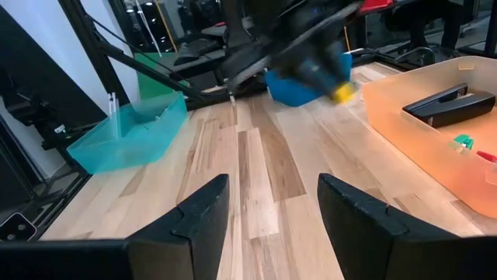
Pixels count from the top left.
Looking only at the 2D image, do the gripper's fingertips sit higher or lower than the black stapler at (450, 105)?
Lower
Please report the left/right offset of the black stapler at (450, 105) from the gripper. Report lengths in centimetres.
Right: 27.7 centimetres
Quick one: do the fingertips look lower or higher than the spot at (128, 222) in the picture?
Higher
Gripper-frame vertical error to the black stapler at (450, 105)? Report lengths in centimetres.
Down: 2.4 centimetres
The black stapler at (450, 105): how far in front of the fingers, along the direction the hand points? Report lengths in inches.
~10.4 inches
